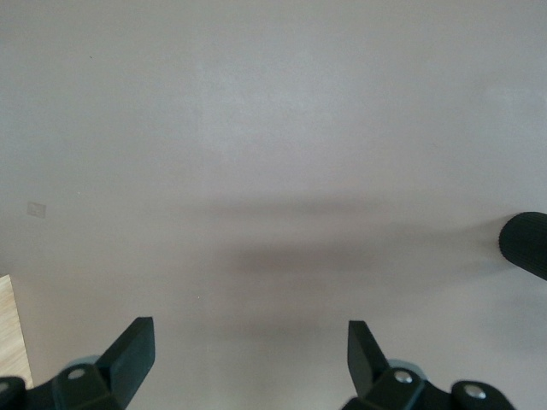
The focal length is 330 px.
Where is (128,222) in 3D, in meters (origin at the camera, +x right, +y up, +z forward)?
(-0.240, -0.026, 0.538)

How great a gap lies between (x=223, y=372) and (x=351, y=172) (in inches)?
16.37

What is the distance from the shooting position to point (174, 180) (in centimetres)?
52.7

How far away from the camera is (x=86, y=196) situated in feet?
1.74

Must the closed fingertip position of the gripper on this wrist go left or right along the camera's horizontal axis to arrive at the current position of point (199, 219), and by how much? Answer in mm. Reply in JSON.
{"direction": "left", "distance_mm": 113}

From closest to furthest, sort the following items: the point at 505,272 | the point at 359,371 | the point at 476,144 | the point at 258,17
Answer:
the point at 359,371, the point at 258,17, the point at 476,144, the point at 505,272

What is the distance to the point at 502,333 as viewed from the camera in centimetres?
57.2

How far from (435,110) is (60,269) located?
26.10 inches

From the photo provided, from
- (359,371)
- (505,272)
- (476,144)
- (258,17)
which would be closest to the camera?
(359,371)

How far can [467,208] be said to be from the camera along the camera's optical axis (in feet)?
1.76

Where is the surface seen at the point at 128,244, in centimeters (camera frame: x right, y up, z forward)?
(-24.3, -6.3, 54.5)

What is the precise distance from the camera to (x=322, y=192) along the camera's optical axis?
0.53m

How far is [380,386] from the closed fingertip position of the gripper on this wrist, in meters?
0.08

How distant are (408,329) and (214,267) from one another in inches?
13.83

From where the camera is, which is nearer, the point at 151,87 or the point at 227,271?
the point at 151,87

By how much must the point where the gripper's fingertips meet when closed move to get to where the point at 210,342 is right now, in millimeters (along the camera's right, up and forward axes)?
(-103, -179, 412)

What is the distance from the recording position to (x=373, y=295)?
56.0 centimetres

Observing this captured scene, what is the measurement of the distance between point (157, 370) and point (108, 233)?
10.23 inches

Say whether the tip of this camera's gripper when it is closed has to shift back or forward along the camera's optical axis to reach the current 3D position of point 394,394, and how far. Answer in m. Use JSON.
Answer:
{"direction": "back", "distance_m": 0.067}

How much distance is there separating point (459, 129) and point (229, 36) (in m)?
0.38

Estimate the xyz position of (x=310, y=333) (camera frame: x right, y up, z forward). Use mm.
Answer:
(61, -221, 573)

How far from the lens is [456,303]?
0.56 meters

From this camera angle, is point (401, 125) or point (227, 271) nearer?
point (401, 125)

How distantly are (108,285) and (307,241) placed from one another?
1.132 feet

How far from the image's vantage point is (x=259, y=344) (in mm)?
576

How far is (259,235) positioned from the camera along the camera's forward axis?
0.54 metres
